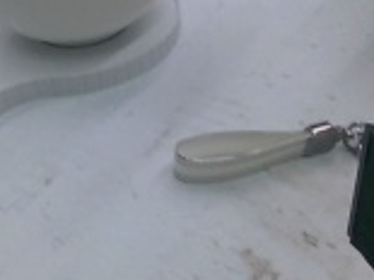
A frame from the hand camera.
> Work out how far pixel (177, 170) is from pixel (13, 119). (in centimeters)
about 11.2 centimeters
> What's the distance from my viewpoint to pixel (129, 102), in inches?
about 13.2 inches
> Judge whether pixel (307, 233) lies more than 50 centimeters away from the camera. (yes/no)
no
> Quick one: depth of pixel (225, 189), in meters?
about 0.285 meters
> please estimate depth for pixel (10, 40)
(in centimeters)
about 35.7 centimeters
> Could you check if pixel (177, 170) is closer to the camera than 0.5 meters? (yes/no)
yes
